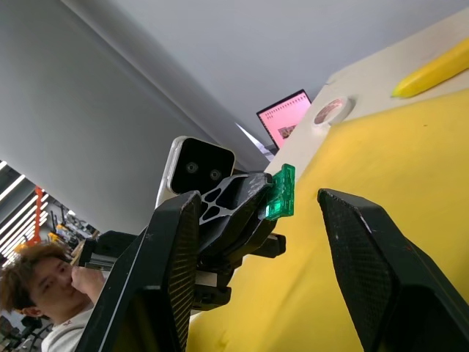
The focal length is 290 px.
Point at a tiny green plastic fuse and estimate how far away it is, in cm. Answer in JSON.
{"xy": [280, 193], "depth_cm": 9.8}
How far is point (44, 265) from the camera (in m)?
0.90
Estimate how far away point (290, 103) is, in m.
1.05
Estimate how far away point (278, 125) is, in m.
1.17
